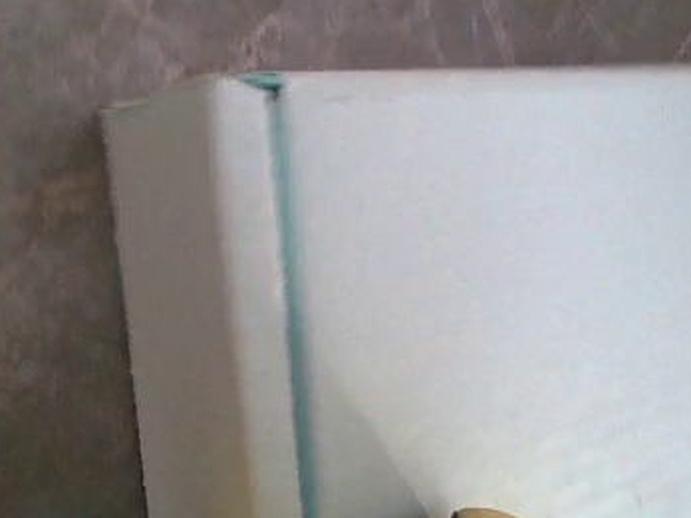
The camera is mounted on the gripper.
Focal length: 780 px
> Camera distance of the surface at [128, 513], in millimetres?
114 mm
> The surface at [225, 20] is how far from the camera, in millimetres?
118 mm
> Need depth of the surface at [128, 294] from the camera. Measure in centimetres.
10.9 cm
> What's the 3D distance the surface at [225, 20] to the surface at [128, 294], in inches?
1.7 in
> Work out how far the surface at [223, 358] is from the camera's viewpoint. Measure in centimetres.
8.3 cm
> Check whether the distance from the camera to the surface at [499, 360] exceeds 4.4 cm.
yes
